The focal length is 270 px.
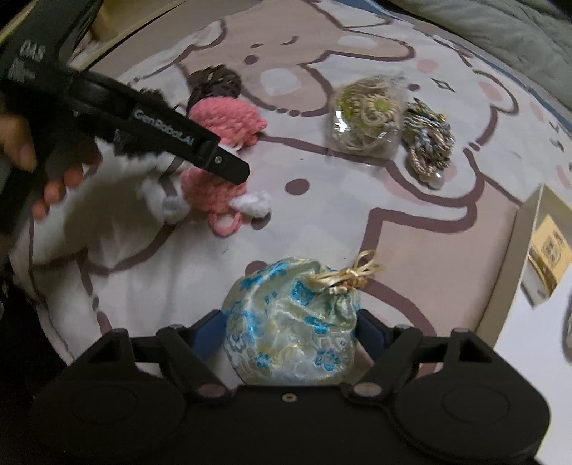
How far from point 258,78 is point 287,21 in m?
0.208

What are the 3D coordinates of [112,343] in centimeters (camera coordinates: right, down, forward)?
(-6.1, 3.2, 7.1)

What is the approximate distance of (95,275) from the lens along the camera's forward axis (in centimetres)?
20.3

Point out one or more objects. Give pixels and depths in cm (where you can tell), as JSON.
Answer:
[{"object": "yellow packet", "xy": [547, 250]}, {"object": "white box", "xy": [515, 268], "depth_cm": 14.9}, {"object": "blue-flowered satin pouch", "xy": [290, 322], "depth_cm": 11.8}, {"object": "doll", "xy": [207, 190], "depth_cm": 19.0}]

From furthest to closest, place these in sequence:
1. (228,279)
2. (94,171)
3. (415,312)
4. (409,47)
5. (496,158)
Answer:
(409,47) → (94,171) → (496,158) → (228,279) → (415,312)

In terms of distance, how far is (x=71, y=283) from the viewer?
0.660 ft

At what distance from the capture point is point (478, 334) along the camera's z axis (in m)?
0.156

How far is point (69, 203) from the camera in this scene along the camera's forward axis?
0.778 feet

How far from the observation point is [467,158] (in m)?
0.227

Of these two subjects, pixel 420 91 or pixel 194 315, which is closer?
pixel 194 315

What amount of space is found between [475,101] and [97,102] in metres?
0.408

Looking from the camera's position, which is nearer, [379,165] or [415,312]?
[415,312]

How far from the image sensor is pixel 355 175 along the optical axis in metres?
0.225

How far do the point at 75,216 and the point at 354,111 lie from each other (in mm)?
319

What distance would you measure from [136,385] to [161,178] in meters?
0.243

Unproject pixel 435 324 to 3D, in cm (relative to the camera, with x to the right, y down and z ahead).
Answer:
(10.8, 5.7, 17.3)

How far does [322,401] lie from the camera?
53 mm

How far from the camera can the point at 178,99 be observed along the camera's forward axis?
300mm
